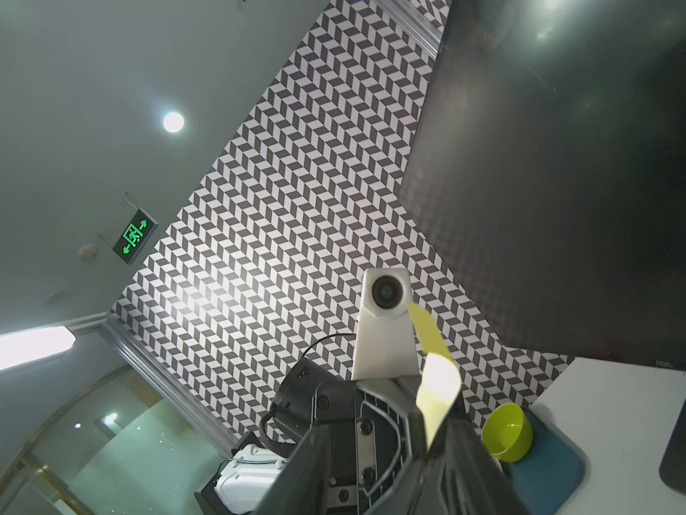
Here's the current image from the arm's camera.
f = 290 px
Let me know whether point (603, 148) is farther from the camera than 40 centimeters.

No.

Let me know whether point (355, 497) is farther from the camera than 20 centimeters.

No.

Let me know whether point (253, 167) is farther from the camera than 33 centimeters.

Yes.

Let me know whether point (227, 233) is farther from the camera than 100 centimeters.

No.

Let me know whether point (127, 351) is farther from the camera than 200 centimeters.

No.

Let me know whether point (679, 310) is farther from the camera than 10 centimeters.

Yes.

